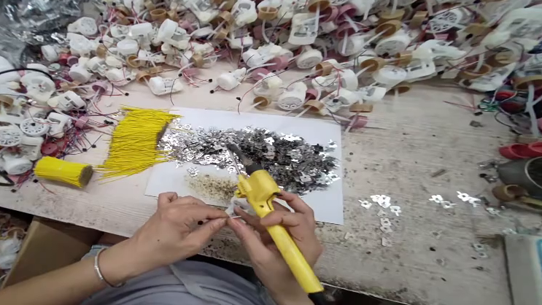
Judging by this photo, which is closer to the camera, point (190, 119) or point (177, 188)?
point (177, 188)

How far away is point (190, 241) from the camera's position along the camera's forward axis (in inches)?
8.58

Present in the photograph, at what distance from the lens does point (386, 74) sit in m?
0.45

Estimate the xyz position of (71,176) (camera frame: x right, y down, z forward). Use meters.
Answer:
(-0.277, 0.047, 0.253)

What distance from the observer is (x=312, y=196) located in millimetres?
383

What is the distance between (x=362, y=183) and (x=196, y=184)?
0.24 metres

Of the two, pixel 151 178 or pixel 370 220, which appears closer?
pixel 151 178

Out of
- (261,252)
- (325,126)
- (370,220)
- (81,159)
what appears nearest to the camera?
(261,252)

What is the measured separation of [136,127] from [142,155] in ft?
0.22

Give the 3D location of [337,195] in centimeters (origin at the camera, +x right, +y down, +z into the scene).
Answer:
(8.6, 8.1, 39.8)

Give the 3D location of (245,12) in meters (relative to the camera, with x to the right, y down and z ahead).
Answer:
(-0.038, -0.298, 0.382)

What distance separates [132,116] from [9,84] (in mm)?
249

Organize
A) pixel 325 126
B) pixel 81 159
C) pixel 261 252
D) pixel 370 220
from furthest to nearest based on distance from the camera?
pixel 325 126 > pixel 370 220 > pixel 81 159 > pixel 261 252

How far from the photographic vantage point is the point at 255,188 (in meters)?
0.27

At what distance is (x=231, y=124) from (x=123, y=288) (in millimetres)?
347

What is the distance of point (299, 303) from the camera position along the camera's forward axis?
252mm

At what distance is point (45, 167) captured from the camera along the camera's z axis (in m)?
0.24

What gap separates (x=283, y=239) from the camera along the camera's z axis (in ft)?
0.80

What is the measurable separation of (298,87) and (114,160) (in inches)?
13.48

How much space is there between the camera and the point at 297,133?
0.42m

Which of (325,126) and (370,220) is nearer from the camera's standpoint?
(370,220)

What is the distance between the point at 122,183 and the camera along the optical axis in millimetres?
309

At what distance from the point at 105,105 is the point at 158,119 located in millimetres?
117
